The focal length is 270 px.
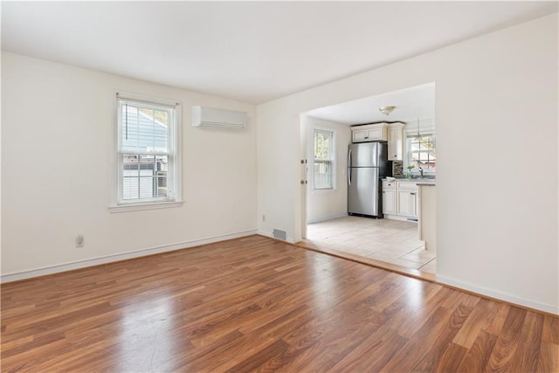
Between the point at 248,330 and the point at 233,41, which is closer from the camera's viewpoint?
the point at 248,330

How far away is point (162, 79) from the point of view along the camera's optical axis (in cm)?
351

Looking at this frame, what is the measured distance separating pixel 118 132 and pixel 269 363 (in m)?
3.19

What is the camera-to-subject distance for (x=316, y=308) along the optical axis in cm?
220

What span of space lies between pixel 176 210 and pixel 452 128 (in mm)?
3507

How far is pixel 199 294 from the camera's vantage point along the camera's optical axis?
8.14 feet

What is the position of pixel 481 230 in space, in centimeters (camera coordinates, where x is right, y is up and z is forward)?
(180, -39, 244)

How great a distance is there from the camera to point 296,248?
4.02m

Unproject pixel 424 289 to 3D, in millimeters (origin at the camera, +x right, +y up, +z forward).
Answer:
(1357, -962, 2551)

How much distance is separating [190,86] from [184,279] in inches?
100

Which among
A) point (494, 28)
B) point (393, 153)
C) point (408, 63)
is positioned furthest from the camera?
point (393, 153)

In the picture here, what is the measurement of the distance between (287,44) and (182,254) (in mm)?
2903

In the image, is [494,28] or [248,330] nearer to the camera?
[248,330]

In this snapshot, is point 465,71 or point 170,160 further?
point 170,160

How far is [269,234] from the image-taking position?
15.4 ft

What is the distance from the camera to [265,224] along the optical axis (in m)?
4.77

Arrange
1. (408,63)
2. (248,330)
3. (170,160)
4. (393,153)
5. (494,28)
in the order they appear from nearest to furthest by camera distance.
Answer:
(248,330) → (494,28) → (408,63) → (170,160) → (393,153)

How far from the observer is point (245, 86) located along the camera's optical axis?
12.3ft

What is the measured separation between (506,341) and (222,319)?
1919mm

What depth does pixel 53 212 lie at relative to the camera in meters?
2.99

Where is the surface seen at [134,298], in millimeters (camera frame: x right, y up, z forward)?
(-1273, -984, 2406)

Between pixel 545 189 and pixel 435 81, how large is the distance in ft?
4.28

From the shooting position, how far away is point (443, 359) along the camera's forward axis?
1.60 m
